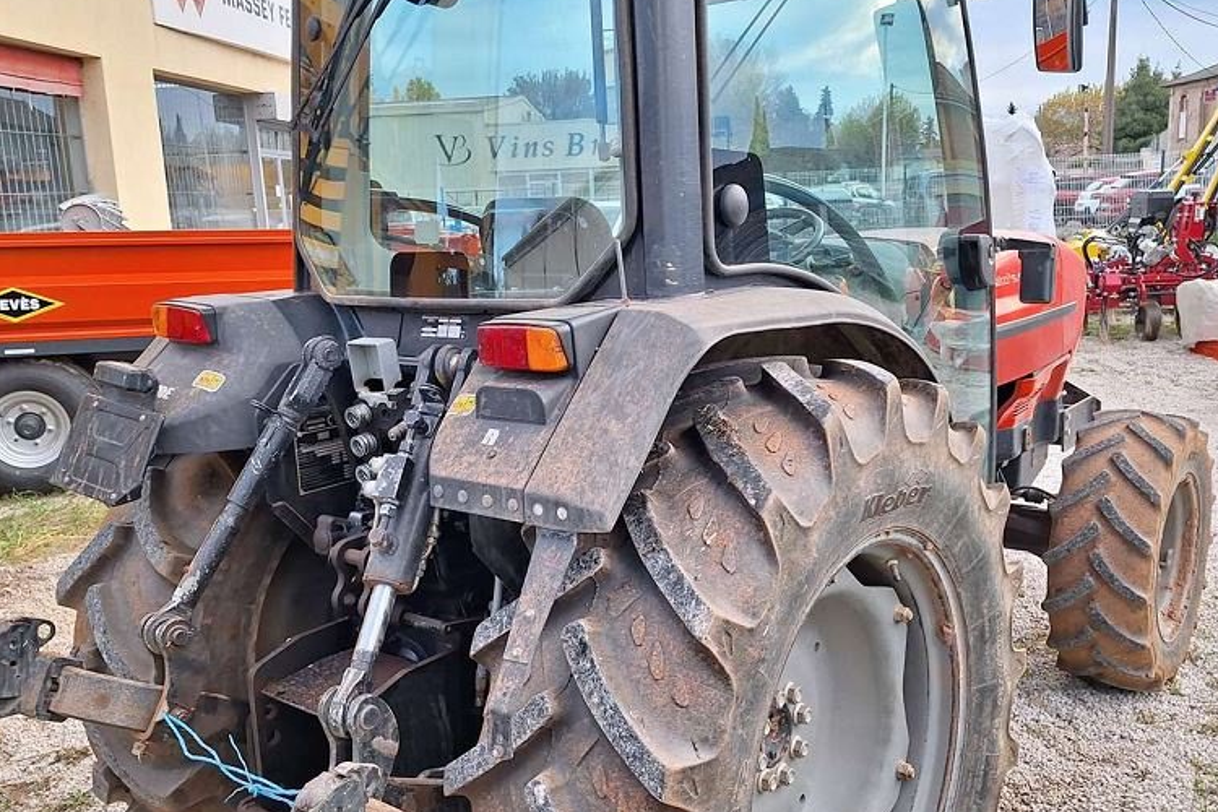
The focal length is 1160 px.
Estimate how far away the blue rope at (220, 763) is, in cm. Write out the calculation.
Edge pixels: (162, 724), (294, 805)
Real size ≈ 31.7 cm
Apparent size = √((294 - 162)² + (805 - 724)²) = 155 px
Distance from the camera = focal length · real size / apparent size = 1160 · 31.7 / 155 = 237.2 cm
